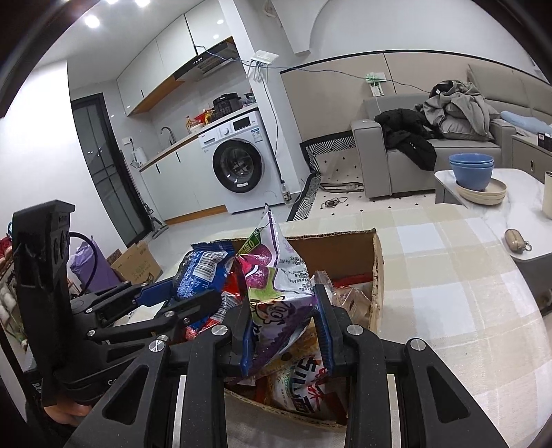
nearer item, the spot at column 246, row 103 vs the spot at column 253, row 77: The spot at column 253, row 77.
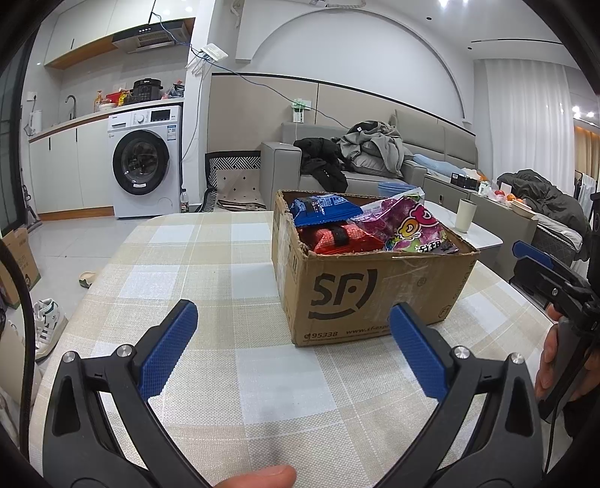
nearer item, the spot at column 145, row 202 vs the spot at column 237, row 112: The spot at column 145, row 202.
